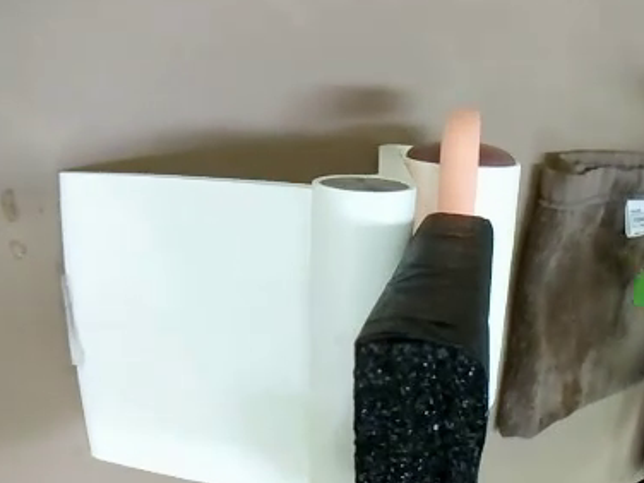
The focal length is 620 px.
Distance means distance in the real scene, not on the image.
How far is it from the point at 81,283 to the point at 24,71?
7.0 centimetres

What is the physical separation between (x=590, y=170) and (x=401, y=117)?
0.12m

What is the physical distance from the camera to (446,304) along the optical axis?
10.2 centimetres

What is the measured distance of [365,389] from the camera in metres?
0.09

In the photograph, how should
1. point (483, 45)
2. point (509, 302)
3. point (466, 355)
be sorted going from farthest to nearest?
point (509, 302), point (483, 45), point (466, 355)

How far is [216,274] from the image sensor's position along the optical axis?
0.18 metres

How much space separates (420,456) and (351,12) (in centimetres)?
18.2

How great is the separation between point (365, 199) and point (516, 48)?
0.18m

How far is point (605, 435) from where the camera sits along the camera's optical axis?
1.406 feet

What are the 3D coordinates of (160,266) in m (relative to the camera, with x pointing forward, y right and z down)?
(0.182, -0.049, 0.007)

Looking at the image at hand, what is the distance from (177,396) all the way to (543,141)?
0.724 ft

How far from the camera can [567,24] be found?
29.4cm

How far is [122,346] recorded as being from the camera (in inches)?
7.61

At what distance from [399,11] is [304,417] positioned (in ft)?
0.53

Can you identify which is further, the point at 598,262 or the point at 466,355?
the point at 598,262

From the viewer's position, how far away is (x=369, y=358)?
3.56 inches

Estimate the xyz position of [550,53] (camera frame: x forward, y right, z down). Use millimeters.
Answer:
(292, 113, -98)

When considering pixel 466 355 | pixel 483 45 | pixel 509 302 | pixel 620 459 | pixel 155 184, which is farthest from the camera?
pixel 620 459

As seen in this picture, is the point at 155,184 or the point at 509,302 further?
the point at 509,302

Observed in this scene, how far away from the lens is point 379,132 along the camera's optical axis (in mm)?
249

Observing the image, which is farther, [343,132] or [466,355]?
[343,132]

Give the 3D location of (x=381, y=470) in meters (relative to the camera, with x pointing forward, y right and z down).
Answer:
(0.095, 0.009, 0.037)

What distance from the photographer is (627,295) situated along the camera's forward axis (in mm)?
373
